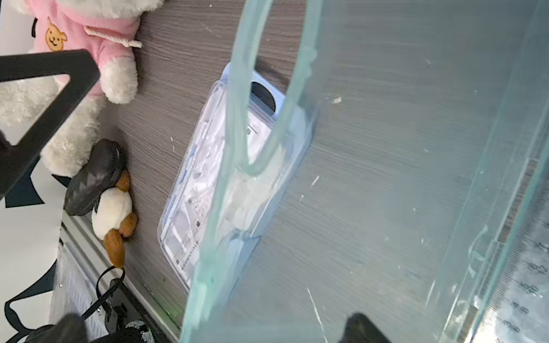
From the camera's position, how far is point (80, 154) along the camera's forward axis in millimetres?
449

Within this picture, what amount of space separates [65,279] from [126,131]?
317 millimetres

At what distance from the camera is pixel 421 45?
22.8 cm

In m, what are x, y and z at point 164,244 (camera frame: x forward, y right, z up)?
(0.372, -0.112, -0.068)

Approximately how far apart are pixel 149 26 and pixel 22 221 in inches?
15.35

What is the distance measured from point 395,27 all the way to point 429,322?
0.548 ft

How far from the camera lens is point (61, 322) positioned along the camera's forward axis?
0.285ft

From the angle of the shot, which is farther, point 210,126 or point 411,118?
point 210,126

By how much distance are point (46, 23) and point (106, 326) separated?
0.366 metres

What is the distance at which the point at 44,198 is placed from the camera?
0.583m

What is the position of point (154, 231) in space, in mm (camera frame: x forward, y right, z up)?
(430, -142, -64)

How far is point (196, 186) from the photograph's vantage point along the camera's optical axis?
1.106ft

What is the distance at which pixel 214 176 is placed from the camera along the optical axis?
1.057 ft

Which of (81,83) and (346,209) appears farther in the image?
(346,209)

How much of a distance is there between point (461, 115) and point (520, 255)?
0.071 metres

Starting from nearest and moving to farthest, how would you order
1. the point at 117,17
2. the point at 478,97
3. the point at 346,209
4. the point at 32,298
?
the point at 478,97
the point at 346,209
the point at 117,17
the point at 32,298

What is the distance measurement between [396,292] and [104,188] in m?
0.353

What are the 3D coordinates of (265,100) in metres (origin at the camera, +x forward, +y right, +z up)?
(0.292, -0.009, 0.054)

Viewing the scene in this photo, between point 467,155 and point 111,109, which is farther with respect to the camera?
point 111,109

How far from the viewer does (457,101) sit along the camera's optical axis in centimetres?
22.0

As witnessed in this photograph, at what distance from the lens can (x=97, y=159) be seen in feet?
1.479

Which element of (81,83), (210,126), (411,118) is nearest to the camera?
(81,83)

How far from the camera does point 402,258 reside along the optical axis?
0.250m
